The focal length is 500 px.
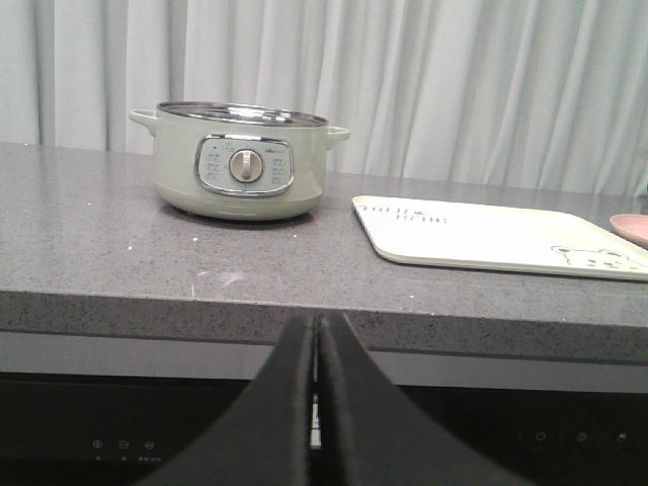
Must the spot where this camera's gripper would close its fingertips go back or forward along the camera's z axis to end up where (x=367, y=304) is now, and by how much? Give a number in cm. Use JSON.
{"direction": "forward", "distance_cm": 34.9}

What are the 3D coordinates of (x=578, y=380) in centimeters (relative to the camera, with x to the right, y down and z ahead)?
(27.1, 16.1, 51.1)

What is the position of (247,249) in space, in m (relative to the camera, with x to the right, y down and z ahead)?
(-0.073, 0.032, 0.573)

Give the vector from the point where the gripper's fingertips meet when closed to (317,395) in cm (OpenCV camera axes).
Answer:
(0.1, 0.8, -1.2)

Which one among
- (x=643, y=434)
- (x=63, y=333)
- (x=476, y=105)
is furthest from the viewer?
(x=476, y=105)

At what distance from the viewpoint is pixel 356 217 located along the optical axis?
74.6cm

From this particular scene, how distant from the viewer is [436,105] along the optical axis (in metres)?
1.041

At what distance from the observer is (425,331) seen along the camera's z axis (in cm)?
47.0

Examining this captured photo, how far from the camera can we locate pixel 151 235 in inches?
23.06

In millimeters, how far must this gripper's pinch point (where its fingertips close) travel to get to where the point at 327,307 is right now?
340

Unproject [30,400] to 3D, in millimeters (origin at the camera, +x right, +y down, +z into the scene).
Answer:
(-260, 166, 468)

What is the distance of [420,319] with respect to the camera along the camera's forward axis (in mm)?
466

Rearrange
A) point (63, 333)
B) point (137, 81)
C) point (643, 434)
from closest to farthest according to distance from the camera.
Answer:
point (63, 333) → point (643, 434) → point (137, 81)

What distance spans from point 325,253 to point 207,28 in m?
0.604

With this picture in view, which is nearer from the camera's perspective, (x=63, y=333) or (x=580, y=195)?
(x=63, y=333)

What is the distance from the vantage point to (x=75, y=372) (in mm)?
463

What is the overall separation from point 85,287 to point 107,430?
0.488ft

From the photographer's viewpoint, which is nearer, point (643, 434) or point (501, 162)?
point (643, 434)

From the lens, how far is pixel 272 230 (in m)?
0.645

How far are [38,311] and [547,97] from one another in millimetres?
1030

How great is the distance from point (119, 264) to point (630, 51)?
3.584 ft

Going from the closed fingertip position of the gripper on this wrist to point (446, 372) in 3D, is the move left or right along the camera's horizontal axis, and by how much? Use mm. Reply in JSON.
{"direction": "right", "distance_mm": 132}

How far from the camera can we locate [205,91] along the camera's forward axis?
3.300ft

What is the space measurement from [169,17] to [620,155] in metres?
0.994

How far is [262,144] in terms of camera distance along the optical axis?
60.2cm

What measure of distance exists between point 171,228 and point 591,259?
533mm

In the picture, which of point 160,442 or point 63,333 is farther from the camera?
point 160,442
